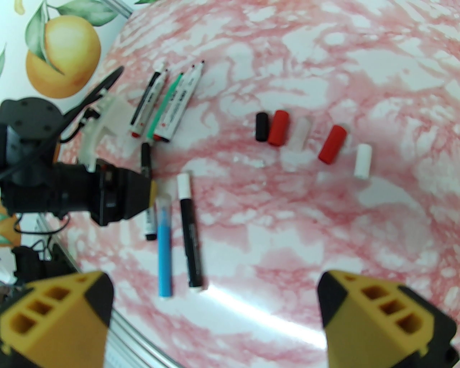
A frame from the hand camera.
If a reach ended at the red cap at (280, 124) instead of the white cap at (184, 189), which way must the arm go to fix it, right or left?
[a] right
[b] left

b

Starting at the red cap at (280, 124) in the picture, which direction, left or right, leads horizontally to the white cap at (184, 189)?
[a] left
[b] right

a

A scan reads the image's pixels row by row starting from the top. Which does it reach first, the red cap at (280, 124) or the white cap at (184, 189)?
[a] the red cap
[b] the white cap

a

